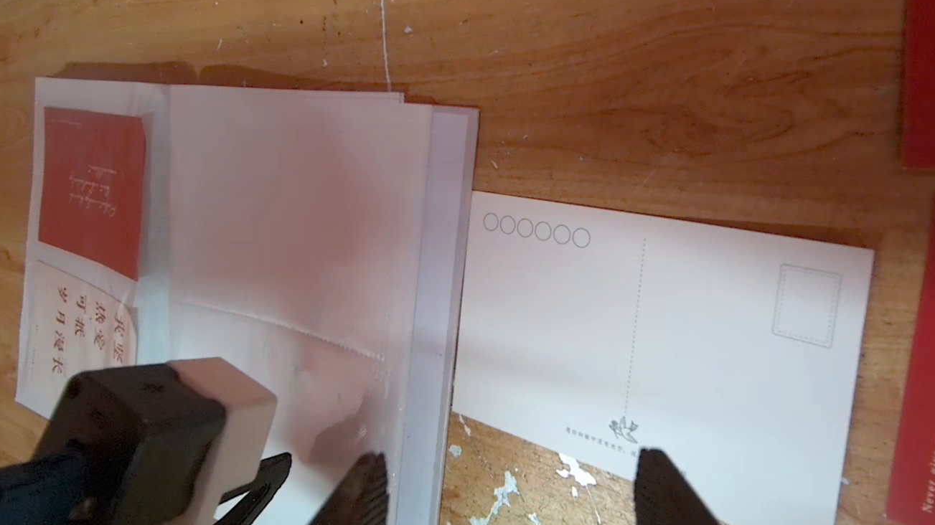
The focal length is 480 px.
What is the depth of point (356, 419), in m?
0.240
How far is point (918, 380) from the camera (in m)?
0.140
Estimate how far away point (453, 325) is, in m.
0.214
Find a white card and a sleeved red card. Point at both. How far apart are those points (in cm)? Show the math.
White card: at (650, 333), depth ≈ 17.5 cm
Sleeved red card: at (95, 145), depth ≈ 32.2 cm
Difference in the image plane ≈ 33.9 cm
Depth difference = 32.2 − 17.5 = 14.7 cm
Straight-line distance = √(difference in the image plane² + depth difference²) = √(33.9² + 14.7²) = 36.9 cm
